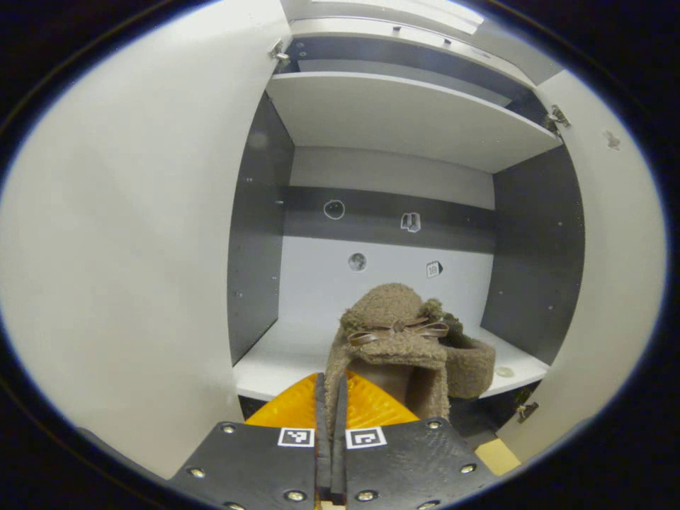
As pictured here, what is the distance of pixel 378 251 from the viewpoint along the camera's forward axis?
49.0 centimetres

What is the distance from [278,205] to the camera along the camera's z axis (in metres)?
0.417

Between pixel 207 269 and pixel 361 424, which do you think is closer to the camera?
pixel 361 424

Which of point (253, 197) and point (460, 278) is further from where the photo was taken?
point (460, 278)

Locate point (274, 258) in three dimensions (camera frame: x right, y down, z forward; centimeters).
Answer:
(-12.8, 0.7, 42.9)

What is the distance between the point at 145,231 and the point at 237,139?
142 mm

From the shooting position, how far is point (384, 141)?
429mm

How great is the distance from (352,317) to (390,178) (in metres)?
0.427

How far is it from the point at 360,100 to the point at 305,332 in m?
0.494

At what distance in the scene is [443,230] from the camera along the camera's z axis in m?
0.487

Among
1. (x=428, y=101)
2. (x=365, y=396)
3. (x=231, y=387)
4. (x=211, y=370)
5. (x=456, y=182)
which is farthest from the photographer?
(x=456, y=182)

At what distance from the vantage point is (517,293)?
14.66 inches

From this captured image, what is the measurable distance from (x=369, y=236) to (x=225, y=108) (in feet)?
1.307

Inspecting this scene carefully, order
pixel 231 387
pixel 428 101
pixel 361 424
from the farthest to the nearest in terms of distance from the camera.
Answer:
1. pixel 428 101
2. pixel 231 387
3. pixel 361 424

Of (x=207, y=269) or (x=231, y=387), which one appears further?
(x=231, y=387)

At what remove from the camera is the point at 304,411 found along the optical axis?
0.081 m

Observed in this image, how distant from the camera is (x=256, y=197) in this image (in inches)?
11.71

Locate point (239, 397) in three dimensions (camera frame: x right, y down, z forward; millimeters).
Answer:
(-120, 198, 206)

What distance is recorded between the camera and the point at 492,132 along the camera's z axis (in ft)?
0.952

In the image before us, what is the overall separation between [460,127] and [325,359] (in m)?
0.512

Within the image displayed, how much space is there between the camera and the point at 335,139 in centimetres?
43.8

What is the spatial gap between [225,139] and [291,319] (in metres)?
0.441

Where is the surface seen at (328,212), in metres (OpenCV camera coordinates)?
(-0.025, -0.105, 0.488)
